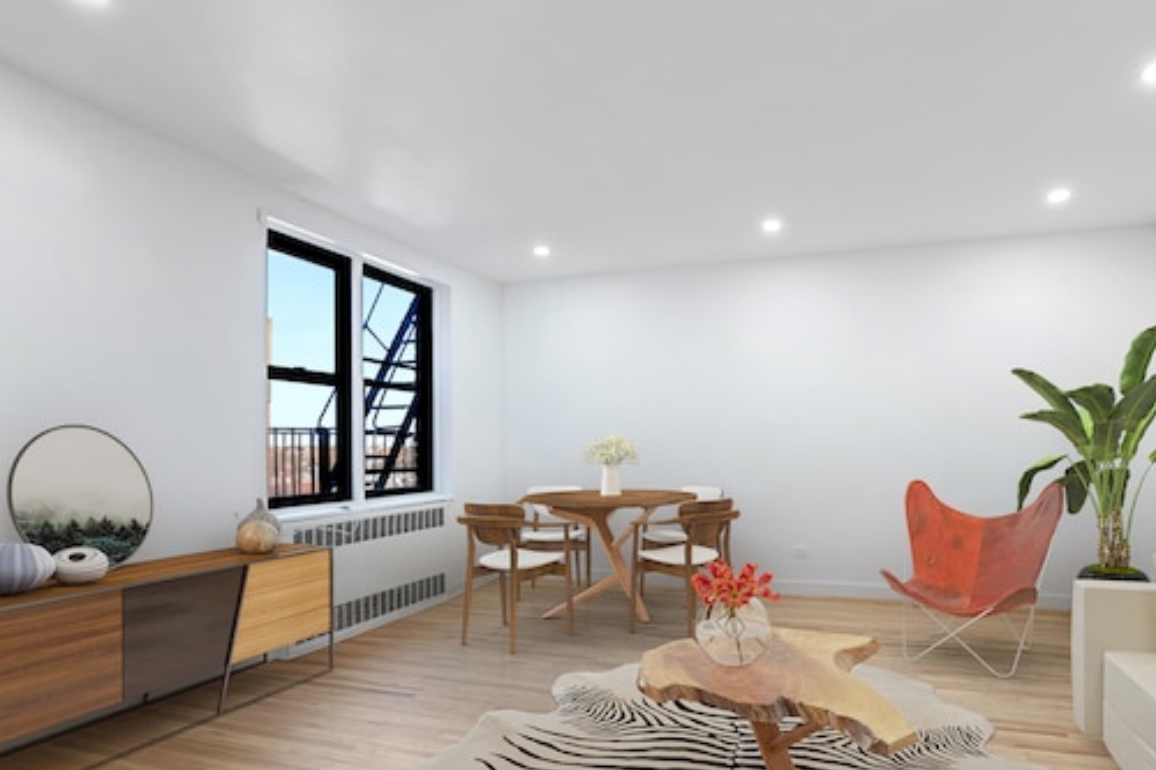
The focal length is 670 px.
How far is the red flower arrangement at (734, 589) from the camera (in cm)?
218.9
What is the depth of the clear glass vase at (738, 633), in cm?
222.5
